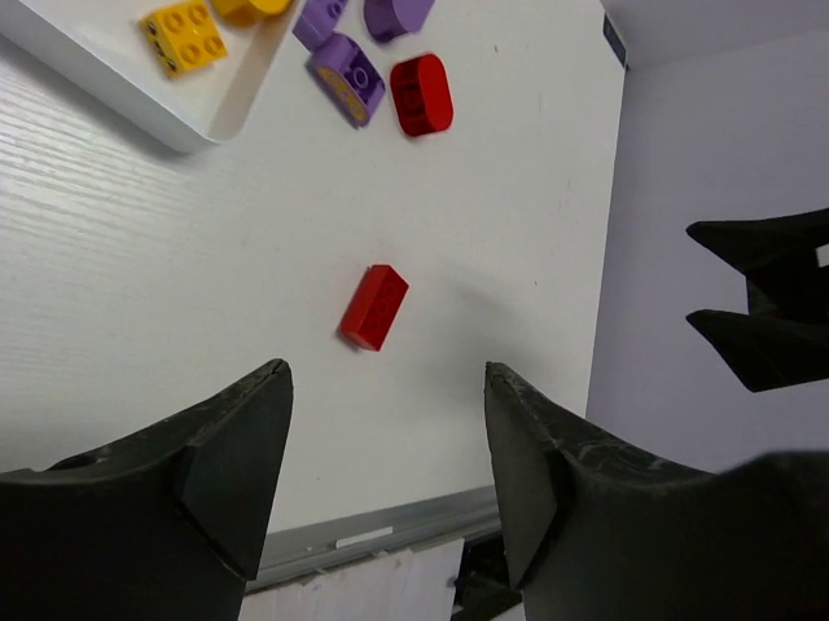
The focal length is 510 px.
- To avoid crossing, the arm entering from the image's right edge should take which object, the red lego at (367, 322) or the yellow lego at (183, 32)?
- The red lego
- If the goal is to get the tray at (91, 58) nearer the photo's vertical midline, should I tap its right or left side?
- Left
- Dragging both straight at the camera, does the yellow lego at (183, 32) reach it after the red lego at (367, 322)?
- No
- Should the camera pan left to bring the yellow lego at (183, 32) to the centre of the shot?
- Yes
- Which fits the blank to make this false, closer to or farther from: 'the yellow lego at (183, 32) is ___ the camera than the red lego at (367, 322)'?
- Farther from
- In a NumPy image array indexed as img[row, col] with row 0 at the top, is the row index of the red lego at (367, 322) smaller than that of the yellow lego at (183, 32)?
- No
